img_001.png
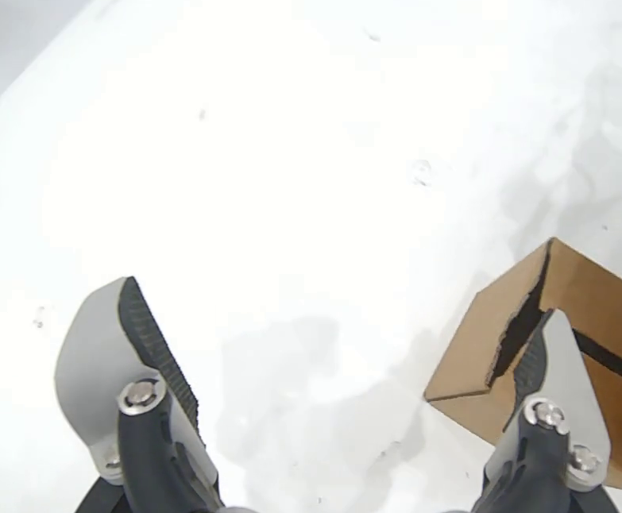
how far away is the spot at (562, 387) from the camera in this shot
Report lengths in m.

0.083 meters

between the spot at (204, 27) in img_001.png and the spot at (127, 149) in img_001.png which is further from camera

the spot at (204, 27) in img_001.png

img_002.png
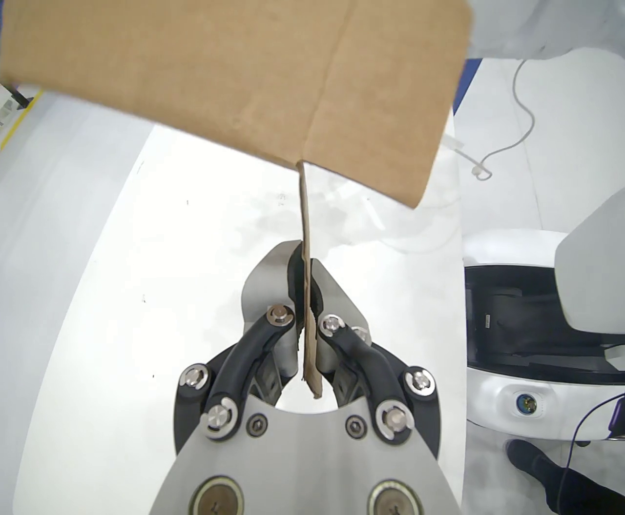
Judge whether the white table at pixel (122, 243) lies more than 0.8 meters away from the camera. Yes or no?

no

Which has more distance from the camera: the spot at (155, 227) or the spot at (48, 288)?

the spot at (48, 288)

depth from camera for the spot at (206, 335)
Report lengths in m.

0.326 meters

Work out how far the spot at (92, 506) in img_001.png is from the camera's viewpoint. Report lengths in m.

0.076 meters

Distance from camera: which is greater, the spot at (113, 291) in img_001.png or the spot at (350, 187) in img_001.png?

the spot at (350, 187) in img_001.png

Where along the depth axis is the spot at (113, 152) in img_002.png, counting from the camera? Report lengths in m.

1.433 meters

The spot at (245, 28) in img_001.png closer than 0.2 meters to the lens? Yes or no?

no

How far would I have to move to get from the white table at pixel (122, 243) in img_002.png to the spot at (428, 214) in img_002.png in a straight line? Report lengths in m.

0.504 meters

